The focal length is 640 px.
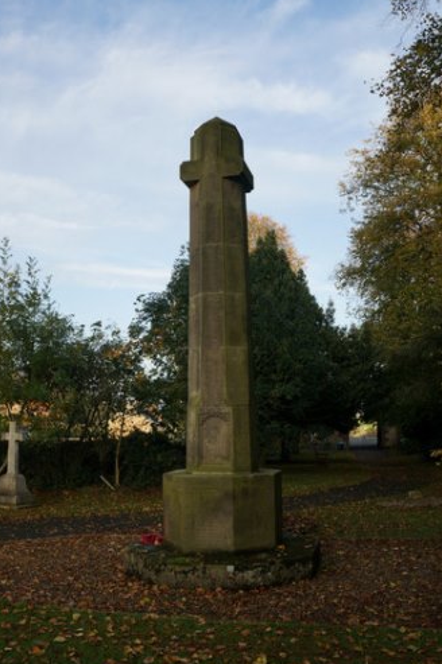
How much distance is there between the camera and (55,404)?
2137 centimetres

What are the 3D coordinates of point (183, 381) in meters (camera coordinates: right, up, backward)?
(-1.23, -1.66, -21.34)

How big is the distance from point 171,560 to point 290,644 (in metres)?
2.78

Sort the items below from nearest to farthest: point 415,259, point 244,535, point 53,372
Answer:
point 244,535 → point 53,372 → point 415,259

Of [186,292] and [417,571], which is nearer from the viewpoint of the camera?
[417,571]

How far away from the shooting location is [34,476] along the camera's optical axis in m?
22.1

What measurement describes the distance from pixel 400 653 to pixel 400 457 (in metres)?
34.9

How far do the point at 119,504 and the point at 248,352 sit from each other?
36.1 feet

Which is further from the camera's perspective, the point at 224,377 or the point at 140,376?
the point at 140,376

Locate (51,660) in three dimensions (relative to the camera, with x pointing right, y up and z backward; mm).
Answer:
(-1516, -2948, -5687)

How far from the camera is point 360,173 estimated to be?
3164cm

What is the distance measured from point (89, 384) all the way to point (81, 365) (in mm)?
834

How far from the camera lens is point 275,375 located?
24.1 metres

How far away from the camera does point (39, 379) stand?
21986 mm

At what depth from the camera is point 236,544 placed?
8.73m

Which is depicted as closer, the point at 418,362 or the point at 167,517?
the point at 167,517

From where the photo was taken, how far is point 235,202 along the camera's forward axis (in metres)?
9.86

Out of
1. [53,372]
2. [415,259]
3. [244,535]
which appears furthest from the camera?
[415,259]

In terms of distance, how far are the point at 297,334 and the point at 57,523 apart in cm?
1298

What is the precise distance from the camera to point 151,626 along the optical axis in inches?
261

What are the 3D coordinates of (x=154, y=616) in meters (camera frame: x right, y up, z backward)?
(-0.73, -3.10, -6.94)

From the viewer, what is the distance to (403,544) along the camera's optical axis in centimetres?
1098

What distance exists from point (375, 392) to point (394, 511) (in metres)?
19.1
